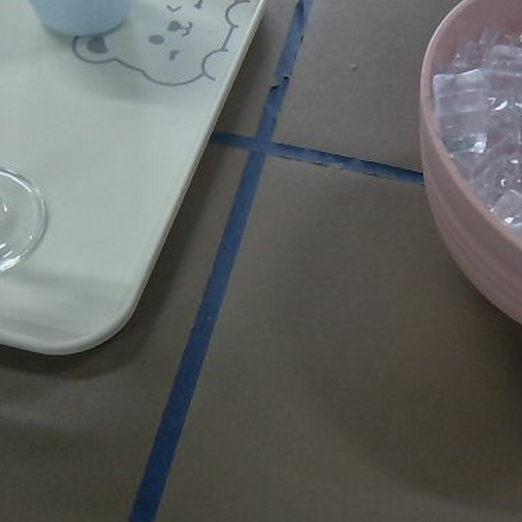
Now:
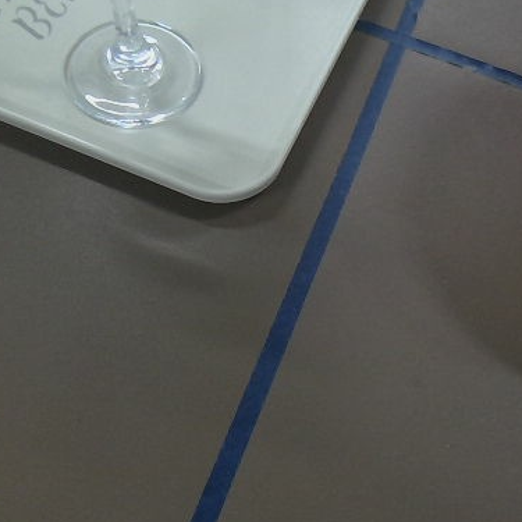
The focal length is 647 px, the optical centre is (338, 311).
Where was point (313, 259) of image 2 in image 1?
[183, 399]
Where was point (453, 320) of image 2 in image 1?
[344, 443]
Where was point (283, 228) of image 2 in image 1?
[146, 370]
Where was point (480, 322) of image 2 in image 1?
[374, 440]
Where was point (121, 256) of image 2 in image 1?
out of view
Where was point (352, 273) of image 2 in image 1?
[228, 408]
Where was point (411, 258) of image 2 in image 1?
[291, 380]
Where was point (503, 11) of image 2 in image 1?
[364, 103]
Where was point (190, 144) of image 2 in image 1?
[37, 292]
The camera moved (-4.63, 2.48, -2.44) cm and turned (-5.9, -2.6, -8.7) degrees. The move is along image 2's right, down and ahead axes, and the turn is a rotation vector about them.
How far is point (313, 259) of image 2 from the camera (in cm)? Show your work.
Same point in image 1: (183, 399)
Lens distortion: small
With the camera's turn undone = (183, 399) rotated by (5.9, 2.6, 8.7) degrees = (208, 310)
Parallax in x = 208 - 313 = -105 px
Pixels from centre = 208 - 338 = -130 px
Depth = (focal length * move right - pixels from centre * move ahead) / parallax = (647 * (-4.63) - (-130) * (-2.44)) / (-105) = (-2995.61 - 317.2) / (-105) = -3312.81 / (-105) = 31.6 cm
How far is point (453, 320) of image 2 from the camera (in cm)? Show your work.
Same point in image 1: (344, 443)
Lens distortion: small
With the camera's turn undone = (344, 443) rotated by (5.9, 2.6, 8.7) degrees = (358, 377)
Parallax in x = 358 - 453 = -95 px
Pixels from centre = 358 - 338 = 20 px
Depth = (focal length * move right - pixels from centre * move ahead) / parallax = (647 * (-4.63) - 20 * (-2.44)) / (-95) = (-2995.61 - (-48.8)) / (-95) = -2946.81 / (-95) = 31.0 cm
